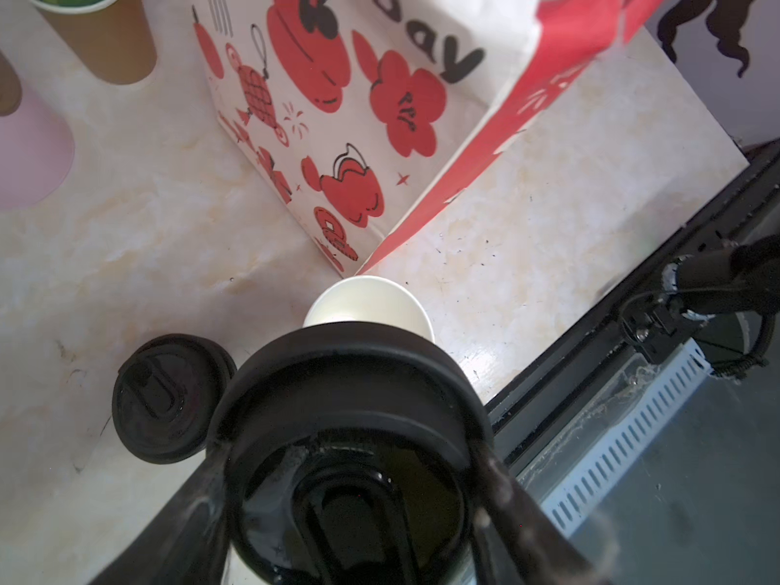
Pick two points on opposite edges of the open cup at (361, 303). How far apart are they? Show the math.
True span ≈ 7.2 cm
Edges: (316, 298), (425, 312)
Apparent span = √((425 − 316)² + (312 − 298)²) = 110 px
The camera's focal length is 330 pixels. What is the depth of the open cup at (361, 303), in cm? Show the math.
Depth = focal length × true span / apparent span = 330 × 7.2 / 110 = 21.6 cm
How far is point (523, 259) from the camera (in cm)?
36.5
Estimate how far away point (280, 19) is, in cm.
15.5
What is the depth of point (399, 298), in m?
0.22
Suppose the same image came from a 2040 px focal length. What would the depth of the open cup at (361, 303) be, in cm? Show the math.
Depth = focal length × true span / apparent span = 2040 × 7.2 / 110 = 133.5 cm
